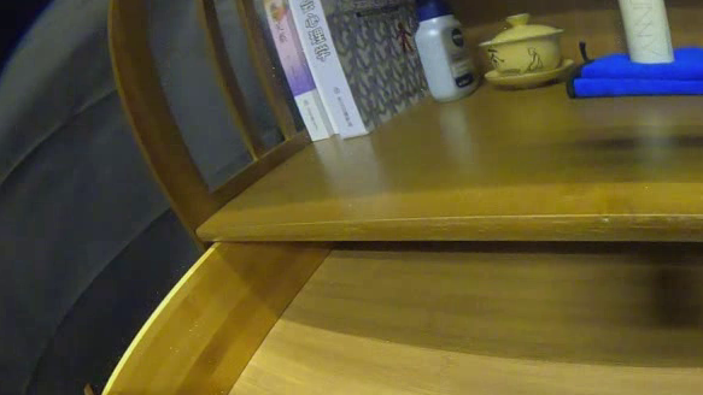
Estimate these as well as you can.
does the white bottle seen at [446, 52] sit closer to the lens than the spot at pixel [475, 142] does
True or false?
false
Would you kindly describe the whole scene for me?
A wooden desk or shelf unit is seen at a tilt, with an open, apparently empty drawer below its top surface. On the surface are some upright books, a white bottle with a dark blue cap, a yellow lidded cup on a saucer, and a pale container resting on folded blue cloth. A dark grey fabric-like surface fills the left side.
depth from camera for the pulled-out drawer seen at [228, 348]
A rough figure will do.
33 centimetres
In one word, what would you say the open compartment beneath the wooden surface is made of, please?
Wood
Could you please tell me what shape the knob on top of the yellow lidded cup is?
Small and rounded
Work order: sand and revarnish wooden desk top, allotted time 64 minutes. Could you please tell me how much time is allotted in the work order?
64 minutes
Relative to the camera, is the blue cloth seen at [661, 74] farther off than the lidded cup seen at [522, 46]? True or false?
false
